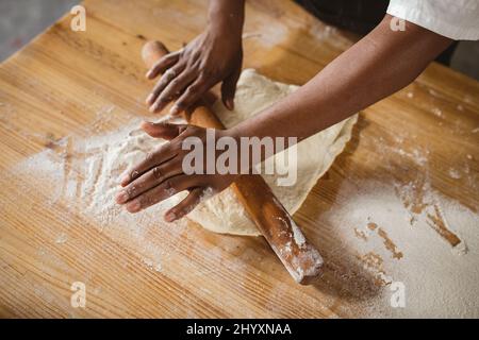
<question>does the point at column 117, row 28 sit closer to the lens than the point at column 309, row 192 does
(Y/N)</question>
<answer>N</answer>
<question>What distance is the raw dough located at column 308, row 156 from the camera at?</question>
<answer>101.5 centimetres</answer>
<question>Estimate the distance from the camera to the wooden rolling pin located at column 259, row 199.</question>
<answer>92.2 centimetres</answer>
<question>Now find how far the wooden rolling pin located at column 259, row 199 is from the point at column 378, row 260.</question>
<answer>18.3 centimetres</answer>
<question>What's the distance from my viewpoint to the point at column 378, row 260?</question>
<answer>92.7 centimetres</answer>
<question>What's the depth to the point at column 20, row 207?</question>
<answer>95.1 centimetres</answer>
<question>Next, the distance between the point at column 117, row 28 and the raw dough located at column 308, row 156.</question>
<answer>41.1 centimetres</answer>
